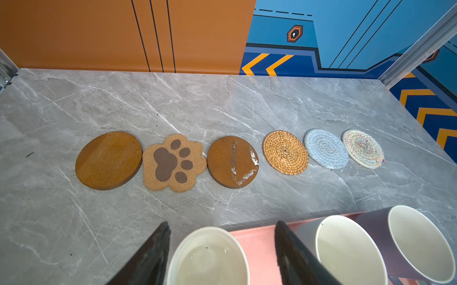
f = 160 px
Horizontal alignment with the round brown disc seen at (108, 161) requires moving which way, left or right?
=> left
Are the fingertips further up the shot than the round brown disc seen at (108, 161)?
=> no
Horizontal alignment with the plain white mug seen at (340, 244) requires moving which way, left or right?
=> right
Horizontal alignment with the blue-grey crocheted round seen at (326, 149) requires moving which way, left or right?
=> right
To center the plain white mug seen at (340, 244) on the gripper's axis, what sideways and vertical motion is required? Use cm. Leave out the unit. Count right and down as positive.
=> (17.1, 14.0)
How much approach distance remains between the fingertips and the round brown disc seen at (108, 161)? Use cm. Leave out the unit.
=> 18.9
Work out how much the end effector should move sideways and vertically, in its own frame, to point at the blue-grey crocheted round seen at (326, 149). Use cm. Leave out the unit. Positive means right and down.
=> (25.6, 10.5)
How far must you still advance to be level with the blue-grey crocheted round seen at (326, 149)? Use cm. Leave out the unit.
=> 27.4
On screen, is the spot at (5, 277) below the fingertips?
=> yes
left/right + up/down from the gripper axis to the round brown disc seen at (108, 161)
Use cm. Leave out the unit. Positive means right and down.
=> (-20.7, 7.9)
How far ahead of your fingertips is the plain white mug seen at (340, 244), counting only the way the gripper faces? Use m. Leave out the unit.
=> 0.079
